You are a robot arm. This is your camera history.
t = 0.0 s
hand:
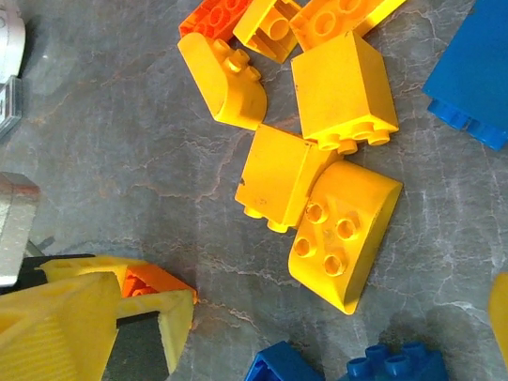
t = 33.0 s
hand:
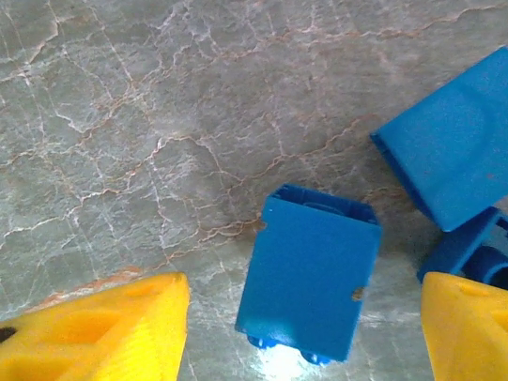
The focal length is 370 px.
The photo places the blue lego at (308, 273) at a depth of ten centimetres.
